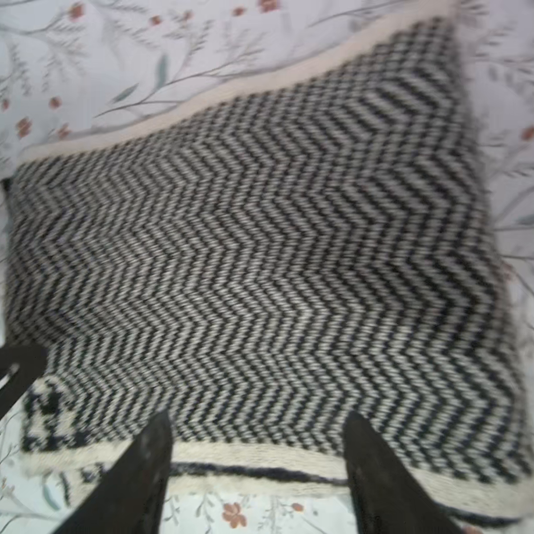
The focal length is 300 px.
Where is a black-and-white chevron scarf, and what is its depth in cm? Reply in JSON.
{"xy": [254, 273], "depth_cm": 19.3}
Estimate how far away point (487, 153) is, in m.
0.18
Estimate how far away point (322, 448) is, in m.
0.19
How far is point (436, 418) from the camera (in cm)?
16.4
